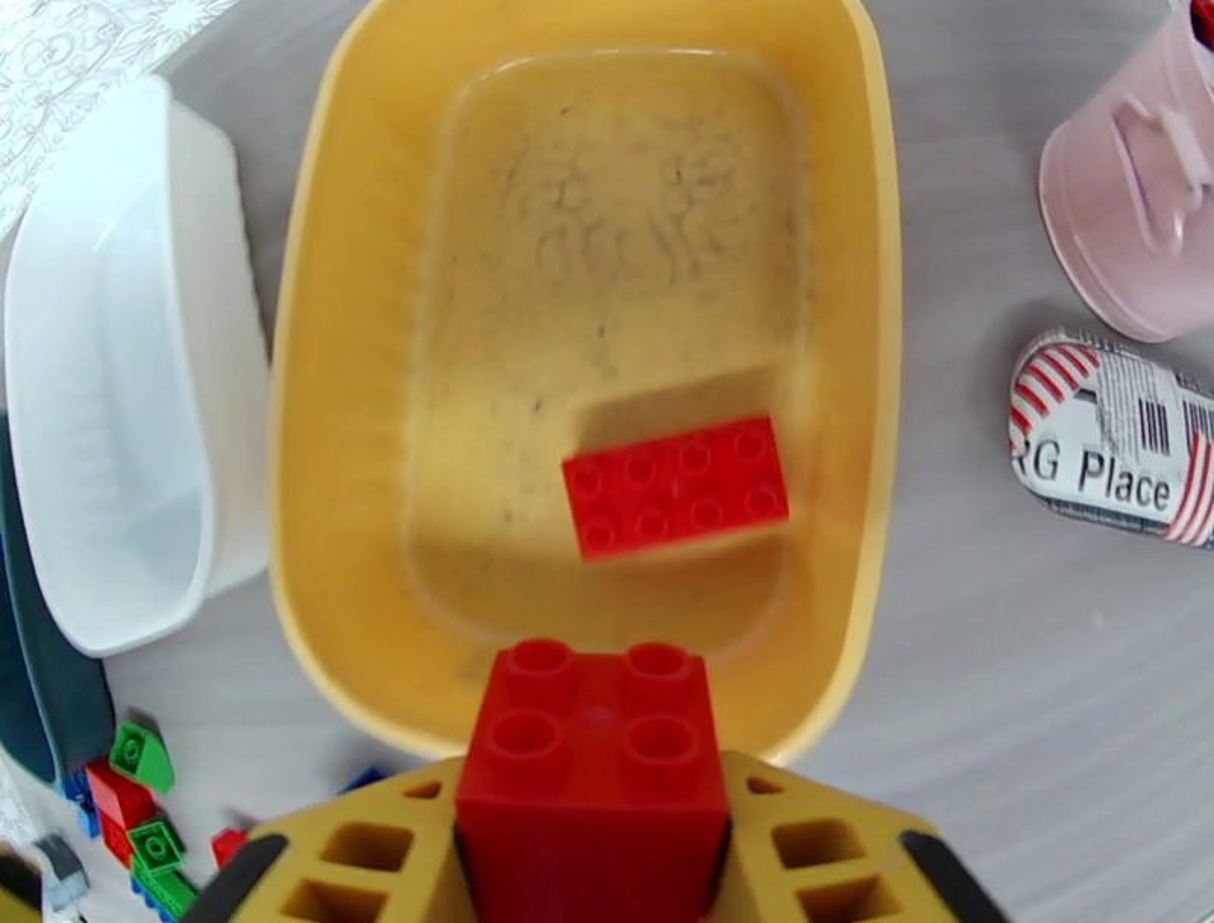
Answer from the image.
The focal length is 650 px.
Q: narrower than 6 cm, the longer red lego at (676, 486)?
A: yes
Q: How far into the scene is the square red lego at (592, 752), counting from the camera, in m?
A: 0.071
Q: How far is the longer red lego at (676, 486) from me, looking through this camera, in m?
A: 0.177
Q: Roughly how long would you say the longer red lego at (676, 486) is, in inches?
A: 2.4
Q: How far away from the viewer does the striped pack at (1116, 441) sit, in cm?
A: 14.3
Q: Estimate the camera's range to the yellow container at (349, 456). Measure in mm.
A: 193
